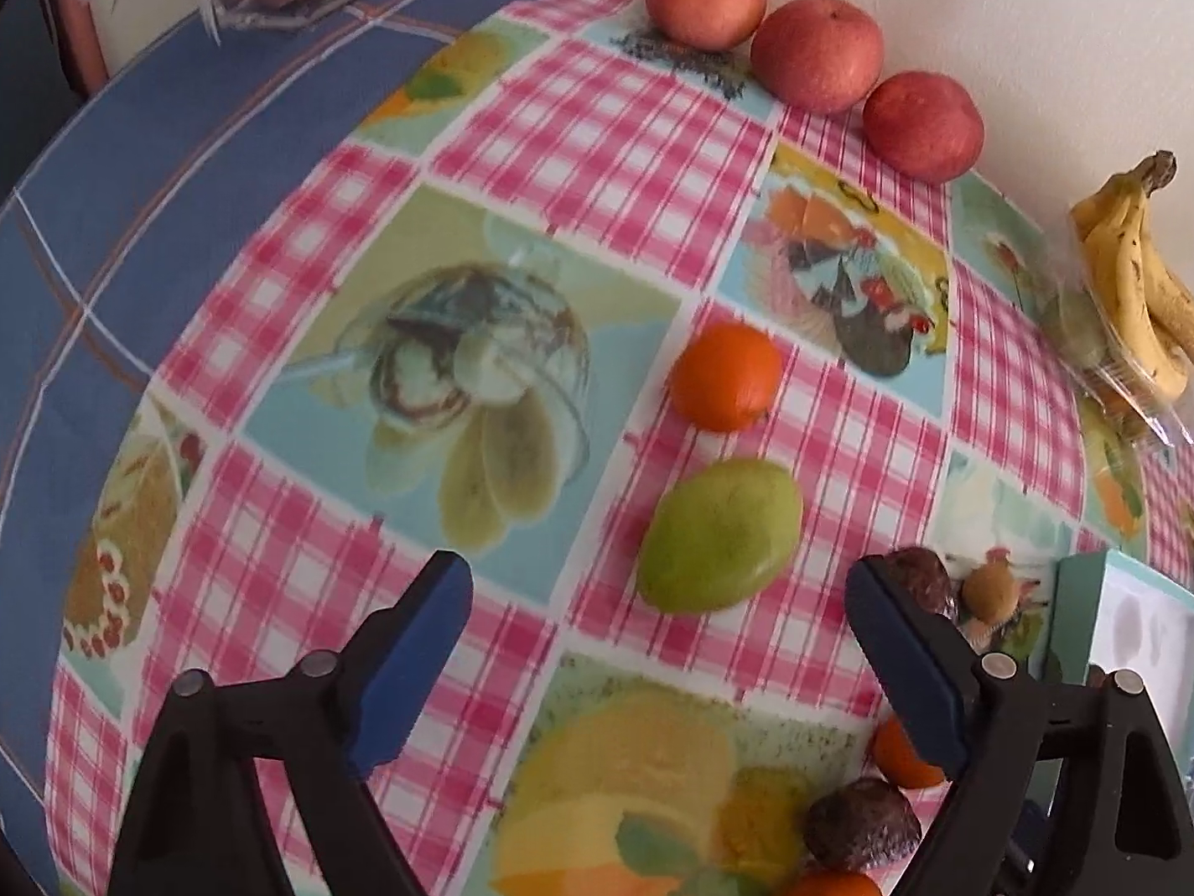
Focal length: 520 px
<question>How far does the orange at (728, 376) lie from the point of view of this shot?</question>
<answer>It's about 14 cm away.</answer>
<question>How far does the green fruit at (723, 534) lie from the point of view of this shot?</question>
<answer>It's about 13 cm away.</answer>
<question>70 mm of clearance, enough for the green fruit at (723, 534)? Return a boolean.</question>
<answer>True</answer>
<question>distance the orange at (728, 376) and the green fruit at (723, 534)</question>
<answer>That's roughly 4 cm.</answer>
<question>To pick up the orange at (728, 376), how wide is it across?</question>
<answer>Probably around 3 cm.</answer>
